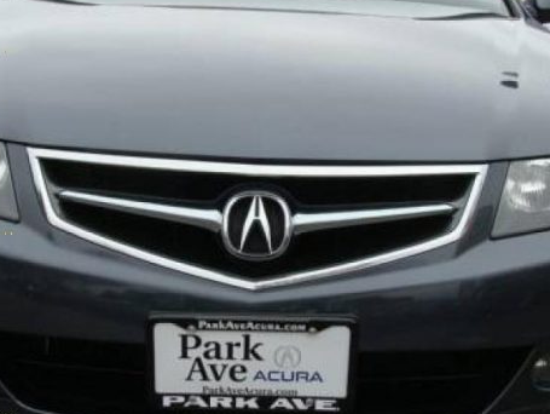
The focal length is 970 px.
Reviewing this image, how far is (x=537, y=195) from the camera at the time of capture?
73.0 inches

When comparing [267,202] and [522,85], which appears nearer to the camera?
[267,202]

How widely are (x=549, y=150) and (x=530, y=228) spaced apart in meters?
0.17

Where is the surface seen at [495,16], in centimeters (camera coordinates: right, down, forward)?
(61, -52, 267)

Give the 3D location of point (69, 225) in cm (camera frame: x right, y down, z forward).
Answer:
(-37, 3, 174)

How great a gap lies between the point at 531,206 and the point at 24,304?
37.4 inches

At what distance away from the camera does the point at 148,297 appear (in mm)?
1681

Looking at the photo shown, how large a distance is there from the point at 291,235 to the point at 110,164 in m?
0.35

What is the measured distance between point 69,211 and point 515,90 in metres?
0.96

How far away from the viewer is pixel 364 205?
176cm

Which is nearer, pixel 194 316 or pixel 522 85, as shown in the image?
pixel 194 316

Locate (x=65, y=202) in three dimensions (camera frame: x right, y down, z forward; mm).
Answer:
(-380, -8, 1747)

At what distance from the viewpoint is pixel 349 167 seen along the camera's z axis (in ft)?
5.75

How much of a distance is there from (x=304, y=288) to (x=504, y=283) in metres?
0.36

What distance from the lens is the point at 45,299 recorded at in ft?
5.57

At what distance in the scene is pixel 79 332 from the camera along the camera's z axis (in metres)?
1.70

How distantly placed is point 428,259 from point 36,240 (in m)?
0.70

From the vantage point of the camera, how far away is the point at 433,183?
5.86ft

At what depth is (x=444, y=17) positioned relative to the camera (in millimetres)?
2548

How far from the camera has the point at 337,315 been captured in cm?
170

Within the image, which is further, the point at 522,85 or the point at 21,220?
the point at 522,85
